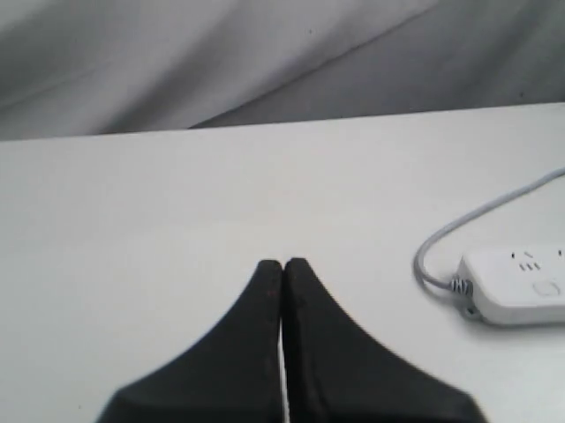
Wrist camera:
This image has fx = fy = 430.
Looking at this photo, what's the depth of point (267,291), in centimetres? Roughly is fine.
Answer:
approx. 9 cm
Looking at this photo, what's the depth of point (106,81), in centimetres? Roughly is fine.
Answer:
approx. 84 cm
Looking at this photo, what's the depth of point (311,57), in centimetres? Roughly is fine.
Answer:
approx. 89 cm
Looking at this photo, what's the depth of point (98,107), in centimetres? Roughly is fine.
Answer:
approx. 87 cm
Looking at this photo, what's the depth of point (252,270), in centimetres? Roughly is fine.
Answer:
approx. 41 cm
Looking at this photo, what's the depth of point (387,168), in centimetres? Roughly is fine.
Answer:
approx. 56 cm
